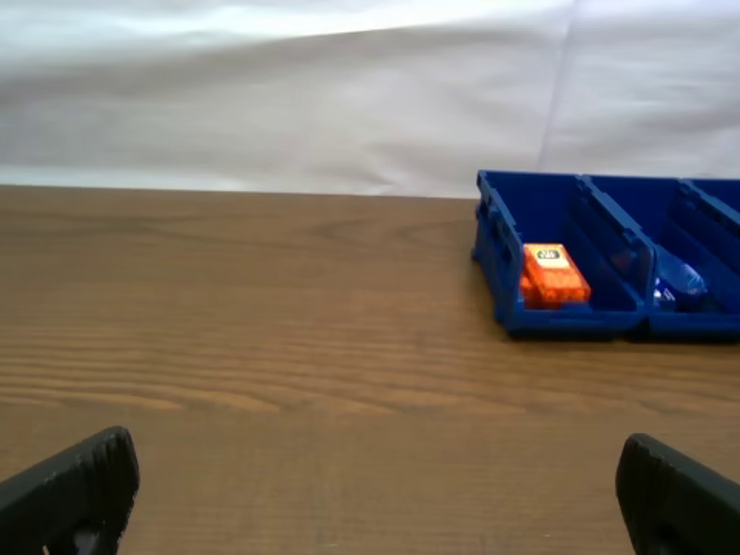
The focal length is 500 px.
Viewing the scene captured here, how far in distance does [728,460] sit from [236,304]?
1.157 feet

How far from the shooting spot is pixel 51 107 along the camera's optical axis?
21.46 inches

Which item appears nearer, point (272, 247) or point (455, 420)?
point (455, 420)

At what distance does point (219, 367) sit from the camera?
13.59 inches

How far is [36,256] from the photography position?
0.460m

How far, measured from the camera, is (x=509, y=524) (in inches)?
10.10

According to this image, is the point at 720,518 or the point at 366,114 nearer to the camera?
the point at 720,518

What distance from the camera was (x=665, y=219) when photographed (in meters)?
0.475

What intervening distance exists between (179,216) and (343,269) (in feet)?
0.676

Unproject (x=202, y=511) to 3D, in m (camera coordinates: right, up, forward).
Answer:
(-0.086, -0.121, 0.256)

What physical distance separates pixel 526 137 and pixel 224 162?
0.342 m

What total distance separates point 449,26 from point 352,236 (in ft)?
0.755

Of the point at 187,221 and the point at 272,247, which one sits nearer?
the point at 272,247

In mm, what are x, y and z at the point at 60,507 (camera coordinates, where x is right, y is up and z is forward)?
(-49, -37, 78)

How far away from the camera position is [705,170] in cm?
57.7

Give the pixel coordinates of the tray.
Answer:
(609, 315)

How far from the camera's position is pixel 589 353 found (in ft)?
1.227

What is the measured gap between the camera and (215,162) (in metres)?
0.574
